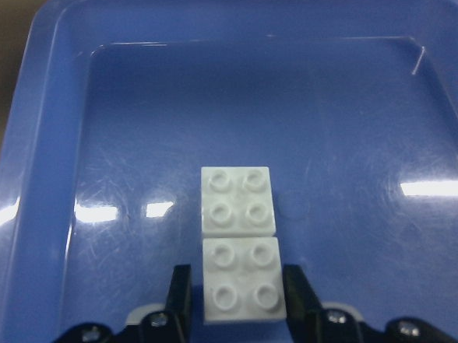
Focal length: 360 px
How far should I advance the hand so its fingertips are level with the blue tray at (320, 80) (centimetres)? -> That'd be 7 cm.
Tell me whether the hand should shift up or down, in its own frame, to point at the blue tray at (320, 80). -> It's up in the gripper's frame.
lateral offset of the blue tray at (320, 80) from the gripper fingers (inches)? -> 2 in right, roughly.
